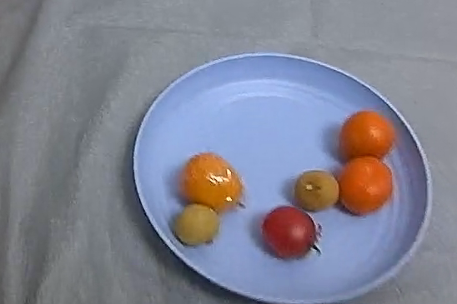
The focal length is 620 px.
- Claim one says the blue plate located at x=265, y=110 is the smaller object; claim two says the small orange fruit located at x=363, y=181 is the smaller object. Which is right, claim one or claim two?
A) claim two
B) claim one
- A)
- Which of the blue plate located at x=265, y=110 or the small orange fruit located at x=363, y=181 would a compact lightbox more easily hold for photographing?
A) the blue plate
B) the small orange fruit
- B)
